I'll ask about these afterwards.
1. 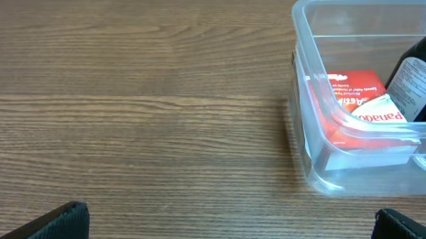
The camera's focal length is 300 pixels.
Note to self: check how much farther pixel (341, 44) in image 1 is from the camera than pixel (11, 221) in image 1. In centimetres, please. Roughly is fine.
3
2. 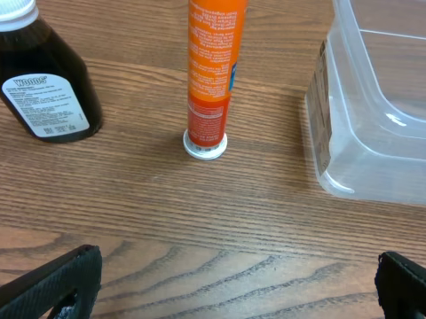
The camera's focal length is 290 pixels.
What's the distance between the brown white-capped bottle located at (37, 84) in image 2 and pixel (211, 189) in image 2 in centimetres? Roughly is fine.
12
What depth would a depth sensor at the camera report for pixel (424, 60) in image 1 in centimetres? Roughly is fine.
22
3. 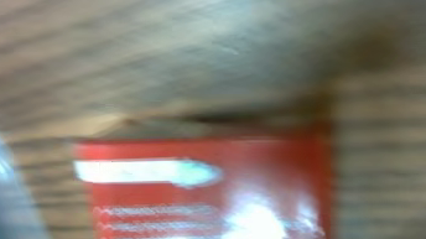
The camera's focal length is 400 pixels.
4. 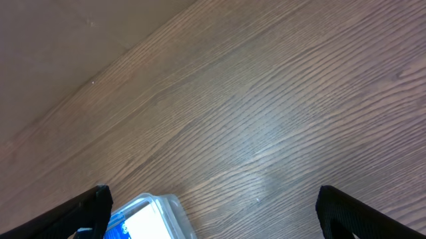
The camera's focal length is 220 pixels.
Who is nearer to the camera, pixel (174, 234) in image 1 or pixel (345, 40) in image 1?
pixel (174, 234) in image 1
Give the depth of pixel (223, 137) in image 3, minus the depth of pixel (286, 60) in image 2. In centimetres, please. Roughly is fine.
-19
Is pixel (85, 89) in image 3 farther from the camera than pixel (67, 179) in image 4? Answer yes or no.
no
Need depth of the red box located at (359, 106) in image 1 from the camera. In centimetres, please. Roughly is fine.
24
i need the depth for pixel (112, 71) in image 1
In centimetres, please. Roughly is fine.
32
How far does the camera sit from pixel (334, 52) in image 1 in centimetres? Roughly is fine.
26
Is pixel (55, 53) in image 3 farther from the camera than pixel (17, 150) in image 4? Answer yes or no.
no
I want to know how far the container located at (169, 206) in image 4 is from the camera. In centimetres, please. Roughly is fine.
39
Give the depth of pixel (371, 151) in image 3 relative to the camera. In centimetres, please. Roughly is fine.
13
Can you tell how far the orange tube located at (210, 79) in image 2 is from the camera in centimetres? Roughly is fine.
16
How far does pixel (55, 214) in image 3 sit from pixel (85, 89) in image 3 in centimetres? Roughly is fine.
6
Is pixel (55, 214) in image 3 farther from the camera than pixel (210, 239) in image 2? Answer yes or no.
no
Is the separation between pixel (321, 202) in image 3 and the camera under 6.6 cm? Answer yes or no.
no
